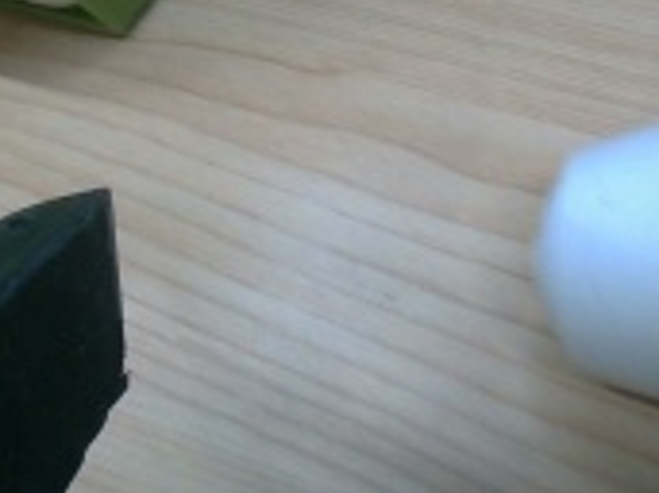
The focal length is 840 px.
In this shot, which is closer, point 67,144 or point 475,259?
point 475,259

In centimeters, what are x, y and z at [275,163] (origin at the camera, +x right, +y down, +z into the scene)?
(-1.1, -1.8, 18.1)

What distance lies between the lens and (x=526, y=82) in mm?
184

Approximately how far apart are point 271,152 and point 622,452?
94 millimetres

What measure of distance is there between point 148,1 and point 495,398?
0.448ft

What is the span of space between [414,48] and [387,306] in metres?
0.069

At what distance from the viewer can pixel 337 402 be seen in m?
0.149

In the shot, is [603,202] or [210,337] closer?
[603,202]

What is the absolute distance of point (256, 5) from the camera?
21.0cm

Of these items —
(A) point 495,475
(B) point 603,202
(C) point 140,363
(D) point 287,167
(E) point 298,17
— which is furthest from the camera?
(E) point 298,17

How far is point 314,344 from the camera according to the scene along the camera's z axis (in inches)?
6.14

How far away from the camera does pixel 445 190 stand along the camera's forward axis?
17.1 centimetres

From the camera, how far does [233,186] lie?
0.179 meters

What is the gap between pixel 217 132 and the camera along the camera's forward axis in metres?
0.188

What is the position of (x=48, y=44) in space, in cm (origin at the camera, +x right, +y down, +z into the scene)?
(-7.0, -5.1, 21.2)

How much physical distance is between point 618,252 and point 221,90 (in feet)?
0.363

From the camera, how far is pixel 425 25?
19.9cm

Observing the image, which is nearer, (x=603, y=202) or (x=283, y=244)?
(x=603, y=202)

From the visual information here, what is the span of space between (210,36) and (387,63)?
46mm

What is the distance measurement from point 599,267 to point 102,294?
67 mm

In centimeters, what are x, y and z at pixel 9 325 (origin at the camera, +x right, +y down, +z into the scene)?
(-2.6, 0.6, 7.1)

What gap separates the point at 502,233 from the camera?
0.164 meters

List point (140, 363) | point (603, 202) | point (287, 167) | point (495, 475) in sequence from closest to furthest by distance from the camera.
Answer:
point (603, 202), point (495, 475), point (140, 363), point (287, 167)
